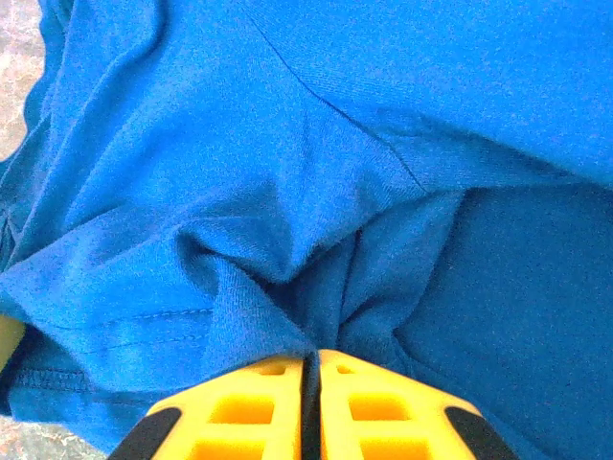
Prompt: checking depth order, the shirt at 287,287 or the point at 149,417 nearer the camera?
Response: Of the shirt at 287,287 and the point at 149,417, the camera is closer to the point at 149,417.

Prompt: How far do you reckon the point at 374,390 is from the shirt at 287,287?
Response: The 3D distance between the point at 374,390 and the shirt at 287,287 comes to 46 millimetres.

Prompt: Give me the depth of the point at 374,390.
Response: The camera sees the point at 374,390 at a depth of 70 millimetres.

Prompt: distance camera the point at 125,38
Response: The distance between the lens and the point at 125,38 is 152 millimetres.

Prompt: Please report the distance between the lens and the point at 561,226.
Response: The depth of the point at 561,226 is 92 millimetres.

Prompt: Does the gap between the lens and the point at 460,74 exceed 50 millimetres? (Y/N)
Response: Y

